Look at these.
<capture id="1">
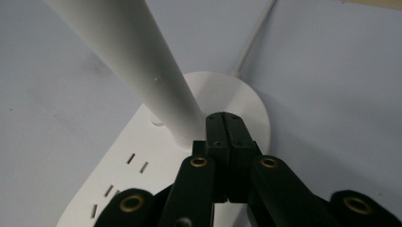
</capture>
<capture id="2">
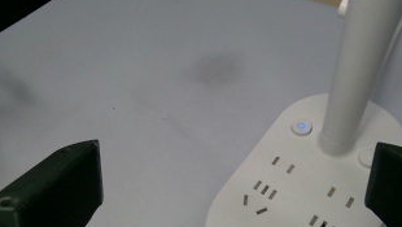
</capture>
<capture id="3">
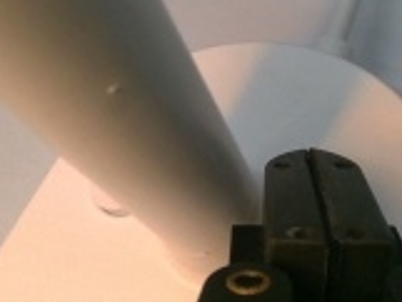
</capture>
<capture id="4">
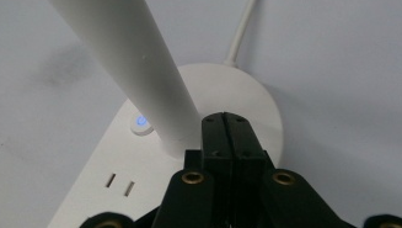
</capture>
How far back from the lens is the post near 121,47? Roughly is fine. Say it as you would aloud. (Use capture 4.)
seven centimetres
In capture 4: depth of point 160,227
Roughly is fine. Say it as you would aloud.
five centimetres
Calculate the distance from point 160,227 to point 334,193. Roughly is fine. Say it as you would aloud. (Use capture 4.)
twelve centimetres
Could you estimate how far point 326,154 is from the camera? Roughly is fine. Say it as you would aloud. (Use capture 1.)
fourteen centimetres
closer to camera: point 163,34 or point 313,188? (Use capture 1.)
point 313,188
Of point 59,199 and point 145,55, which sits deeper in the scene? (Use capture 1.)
point 59,199
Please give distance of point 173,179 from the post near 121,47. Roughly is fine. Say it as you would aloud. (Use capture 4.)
four centimetres
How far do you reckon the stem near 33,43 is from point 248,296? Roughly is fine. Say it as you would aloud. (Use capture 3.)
four centimetres
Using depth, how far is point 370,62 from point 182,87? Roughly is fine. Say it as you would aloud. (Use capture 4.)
thirteen centimetres
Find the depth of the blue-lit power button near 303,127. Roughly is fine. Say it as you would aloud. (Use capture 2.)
twenty-two centimetres
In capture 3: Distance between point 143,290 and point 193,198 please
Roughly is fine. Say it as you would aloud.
five centimetres
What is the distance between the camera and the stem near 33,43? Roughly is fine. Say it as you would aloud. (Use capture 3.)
five centimetres
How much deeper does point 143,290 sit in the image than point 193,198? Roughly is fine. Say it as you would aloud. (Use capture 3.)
four centimetres
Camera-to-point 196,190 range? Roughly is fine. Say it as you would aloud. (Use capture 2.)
twenty-four centimetres
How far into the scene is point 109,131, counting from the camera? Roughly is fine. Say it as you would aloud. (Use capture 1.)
nineteen centimetres
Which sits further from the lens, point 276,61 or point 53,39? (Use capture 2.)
point 53,39
